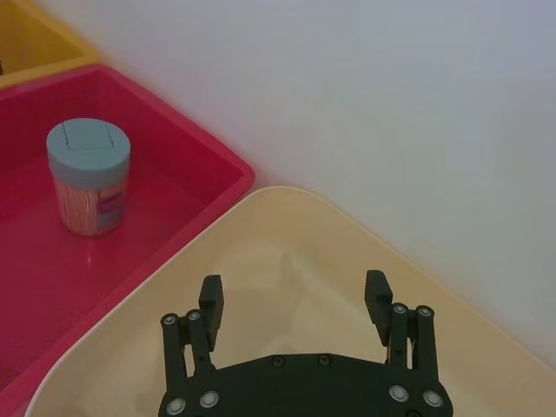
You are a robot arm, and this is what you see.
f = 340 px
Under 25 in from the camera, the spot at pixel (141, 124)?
Yes
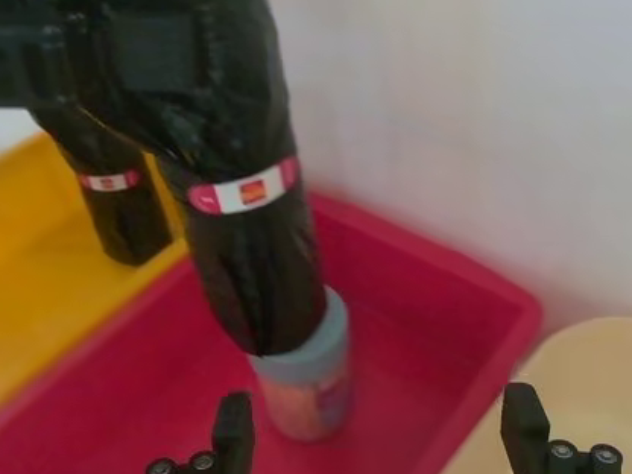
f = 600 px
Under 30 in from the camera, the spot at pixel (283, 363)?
Yes
